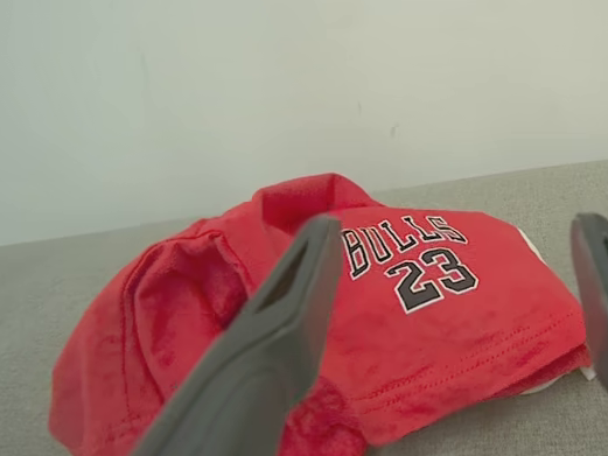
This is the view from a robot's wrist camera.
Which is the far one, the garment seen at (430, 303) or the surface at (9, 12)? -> the surface at (9, 12)
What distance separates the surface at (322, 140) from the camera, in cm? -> 69.4 centimetres
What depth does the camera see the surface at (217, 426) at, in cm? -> 7.6 centimetres
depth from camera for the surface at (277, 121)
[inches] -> 27.7 inches
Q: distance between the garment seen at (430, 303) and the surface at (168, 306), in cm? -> 9.8 centimetres
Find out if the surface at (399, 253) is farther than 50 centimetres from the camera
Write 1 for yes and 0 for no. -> 0
